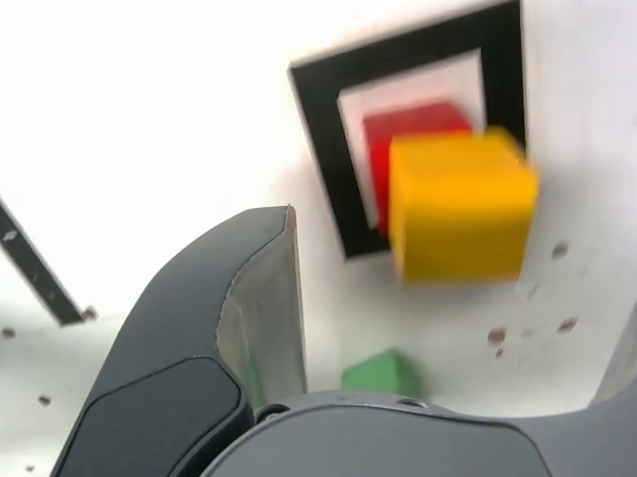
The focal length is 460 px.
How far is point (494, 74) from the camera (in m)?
0.196
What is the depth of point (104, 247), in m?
0.258
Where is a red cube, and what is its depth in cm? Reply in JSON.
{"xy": [413, 117], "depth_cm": 19.6}
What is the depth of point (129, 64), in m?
0.204
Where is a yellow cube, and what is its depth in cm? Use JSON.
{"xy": [460, 204], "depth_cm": 14.6}
